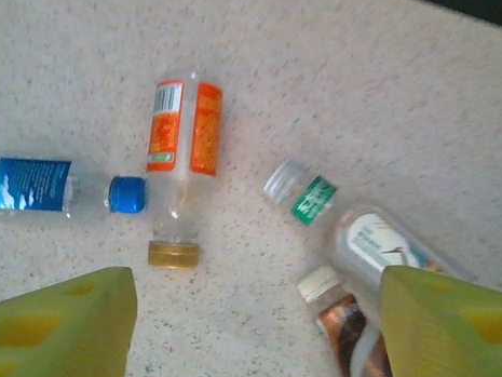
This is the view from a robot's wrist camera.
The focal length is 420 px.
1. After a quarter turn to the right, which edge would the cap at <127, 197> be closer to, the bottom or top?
top
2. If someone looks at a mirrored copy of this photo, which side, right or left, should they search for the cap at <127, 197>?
right
